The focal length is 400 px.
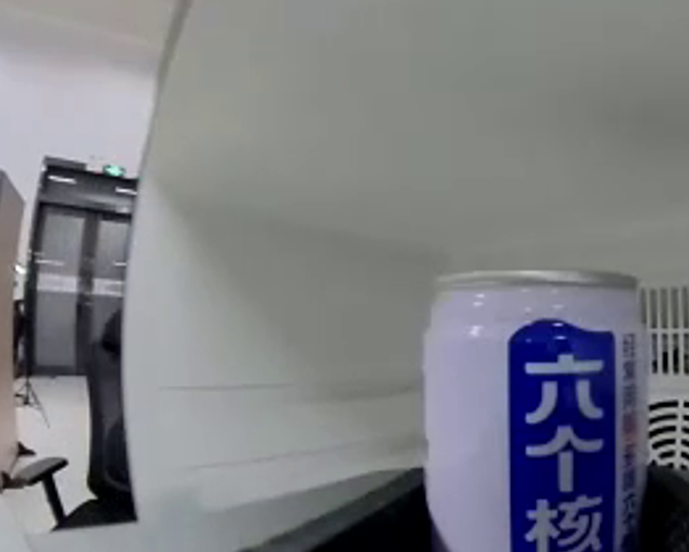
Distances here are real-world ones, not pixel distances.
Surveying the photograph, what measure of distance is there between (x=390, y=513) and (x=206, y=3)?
0.12 metres

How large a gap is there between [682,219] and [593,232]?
0.05 meters

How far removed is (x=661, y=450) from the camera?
146mm

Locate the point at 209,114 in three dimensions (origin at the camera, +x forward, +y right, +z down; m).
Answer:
(0.138, -0.047, -0.052)

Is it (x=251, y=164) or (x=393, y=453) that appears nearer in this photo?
(x=251, y=164)

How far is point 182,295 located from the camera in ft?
0.70

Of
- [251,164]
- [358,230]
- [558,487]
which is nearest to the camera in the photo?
[558,487]

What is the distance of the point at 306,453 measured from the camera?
0.24 metres

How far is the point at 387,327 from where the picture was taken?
264 mm

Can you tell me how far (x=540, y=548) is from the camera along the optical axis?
59 millimetres

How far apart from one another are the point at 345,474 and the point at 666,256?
0.23 m

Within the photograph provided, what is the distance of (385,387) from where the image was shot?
262mm

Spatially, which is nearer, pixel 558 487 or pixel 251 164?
pixel 558 487

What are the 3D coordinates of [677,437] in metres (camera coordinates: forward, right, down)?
(0.141, 0.155, 0.087)

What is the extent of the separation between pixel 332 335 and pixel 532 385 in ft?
0.63

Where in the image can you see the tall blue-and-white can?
(532, 508)

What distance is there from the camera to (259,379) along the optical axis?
9.02 inches

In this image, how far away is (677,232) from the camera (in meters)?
0.15
